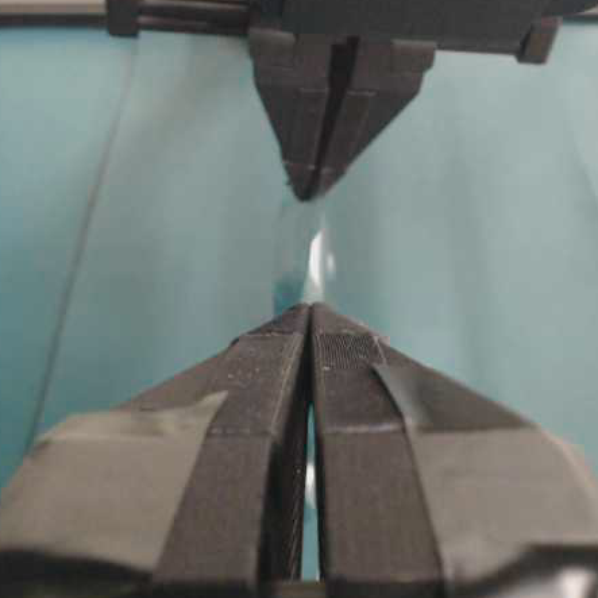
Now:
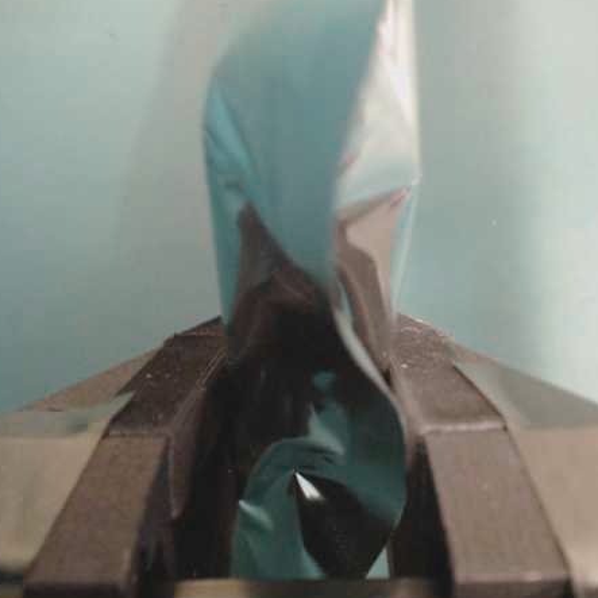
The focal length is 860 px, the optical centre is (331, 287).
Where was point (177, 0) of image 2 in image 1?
[245, 274]
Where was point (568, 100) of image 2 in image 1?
[415, 305]
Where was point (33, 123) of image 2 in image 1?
[192, 333]
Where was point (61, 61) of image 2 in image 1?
[199, 305]
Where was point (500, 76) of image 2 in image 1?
[386, 297]
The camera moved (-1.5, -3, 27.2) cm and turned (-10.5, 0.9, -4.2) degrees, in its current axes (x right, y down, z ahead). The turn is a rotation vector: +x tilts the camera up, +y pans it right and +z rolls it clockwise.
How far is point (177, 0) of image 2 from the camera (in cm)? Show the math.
In image 1: (245, 274)
Lens distortion: small
With the camera's turn undone = (245, 274) rotated by (10.5, -0.9, 4.2) degrees = (236, 107)
Parallax in y = 107 − 0 = 107 px
Pixels from centre = 107 − 287 = -180 px
Depth = (focal length × move down − pixels from centre × move ahead) ÷ parallax = (860 × (-3) − (-180) × 27.2) ÷ 107 = (-2580 − (-4896)) ÷ 107 = 2316 ÷ 107 = 21.6 cm
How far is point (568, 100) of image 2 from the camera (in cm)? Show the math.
In image 1: (415, 305)
Lens distortion: small
With the camera's turn undone = (415, 305) rotated by (10.5, -0.9, 4.2) degrees = (407, 152)
Parallax in x = 407 − 568 = -161 px
Pixels from centre = 407 − 331 = 76 px
Depth = (focal length × move right − pixels from centre × move ahead) ÷ parallax = (860 × (-1.5) − 76 × 27.2) ÷ (-161) = (-1290 − 2067.2) ÷ (-161) = -3357.2 ÷ (-161) = 20.9 cm
